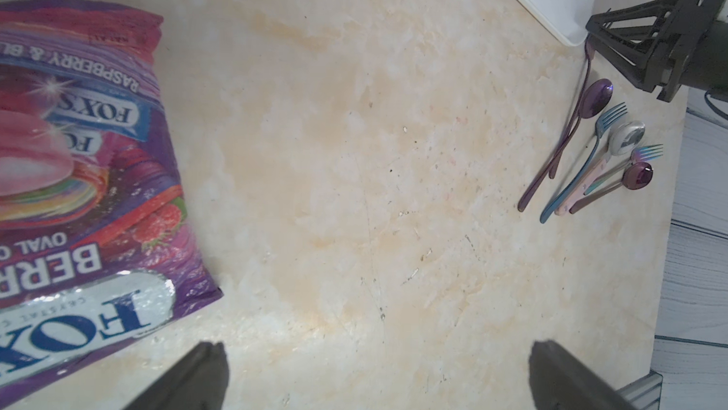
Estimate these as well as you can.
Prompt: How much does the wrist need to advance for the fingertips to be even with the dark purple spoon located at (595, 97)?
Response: Roughly 33.3 centimeters ahead of the tips.

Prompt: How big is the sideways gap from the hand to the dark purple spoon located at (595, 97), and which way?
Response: About 28.7 centimeters right, I think.

